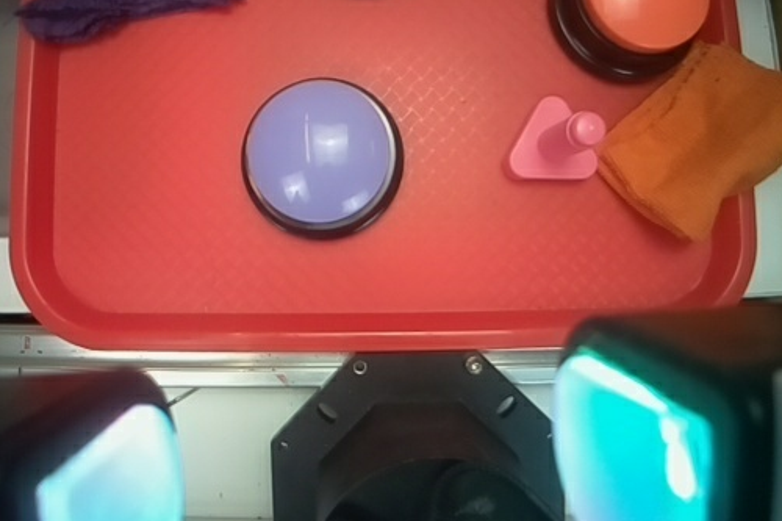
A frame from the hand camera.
> From the viewpoint of someone looking back toward the camera, is the orange cloth seen at 720,138 on their right or left?
left
> To get the orange cloth seen at 720,138 more centred, should the arm rotate the camera a bit left?
no
